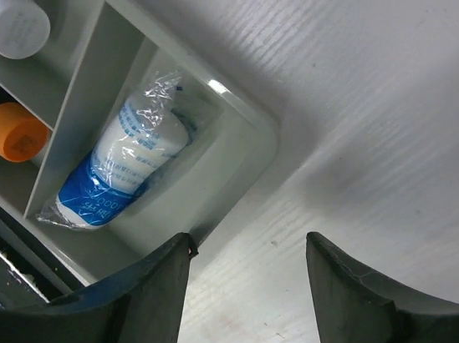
Report the distance the white bottle at (x=17, y=24) lies ahead of the fingertips along the gripper's heading. [inches] Use a full sentence.
Projected onto the approach axis, the distance from the fingertips to the white bottle at (x=17, y=24) comes to 2.9 inches.
how far is the lid at (x=15, y=135) away from the gripper tips
[inches] Use a full sentence.
The distance from the fingertips to the lid at (x=15, y=135) is 5.2 inches.
From the jaws, how far left or right is the white bottle at (x=17, y=24)? [inches] Use a full sentence.
The off-center distance of the white bottle at (x=17, y=24) from the gripper centerline is 4.1 inches to the left.
